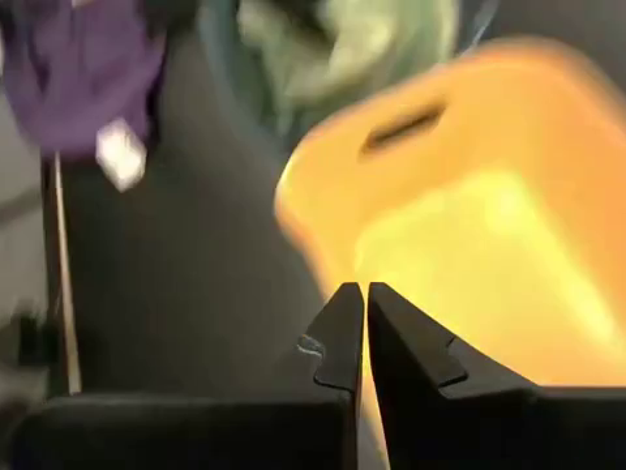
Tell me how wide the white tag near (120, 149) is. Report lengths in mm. 52 mm
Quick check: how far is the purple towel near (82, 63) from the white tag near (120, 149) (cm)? 13.9 cm
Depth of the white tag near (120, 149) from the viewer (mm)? 455 mm
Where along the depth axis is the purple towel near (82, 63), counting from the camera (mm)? 500 mm
